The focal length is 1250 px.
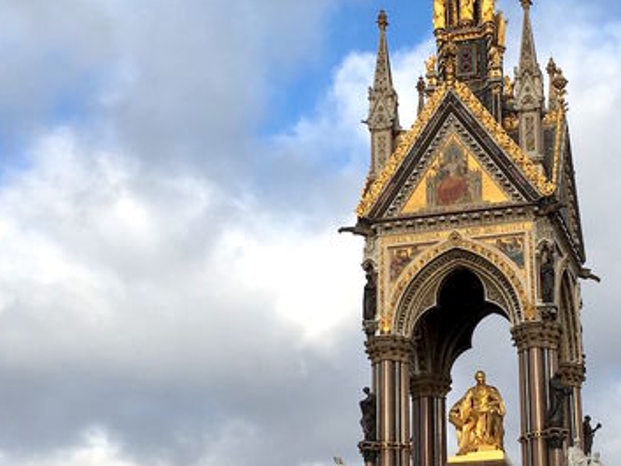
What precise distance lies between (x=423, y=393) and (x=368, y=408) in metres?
2.91

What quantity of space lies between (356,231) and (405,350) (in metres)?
3.45

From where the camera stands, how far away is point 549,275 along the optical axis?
95.9ft

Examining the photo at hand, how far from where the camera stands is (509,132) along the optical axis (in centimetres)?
3146

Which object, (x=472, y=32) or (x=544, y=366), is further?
(x=472, y=32)

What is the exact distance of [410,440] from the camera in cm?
2977

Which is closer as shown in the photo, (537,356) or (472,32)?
(537,356)

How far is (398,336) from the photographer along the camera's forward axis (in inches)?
1180

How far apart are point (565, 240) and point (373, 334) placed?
5.64 meters

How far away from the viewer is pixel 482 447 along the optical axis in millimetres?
29769

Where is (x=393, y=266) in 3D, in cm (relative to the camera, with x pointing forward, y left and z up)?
(3055, -204, -82)

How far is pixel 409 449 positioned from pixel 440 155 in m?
7.34

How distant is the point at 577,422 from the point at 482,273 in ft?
14.6

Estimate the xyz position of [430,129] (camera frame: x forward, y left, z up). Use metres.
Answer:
(31.21, -3.01, 2.60)

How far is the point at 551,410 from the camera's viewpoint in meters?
28.1

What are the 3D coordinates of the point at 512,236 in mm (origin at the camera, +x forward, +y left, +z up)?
(29756, -4872, -80)

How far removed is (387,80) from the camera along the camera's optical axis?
1310 inches

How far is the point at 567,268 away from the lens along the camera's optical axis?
3199 centimetres

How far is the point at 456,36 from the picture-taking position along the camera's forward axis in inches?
1355

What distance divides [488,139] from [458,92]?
1.68m
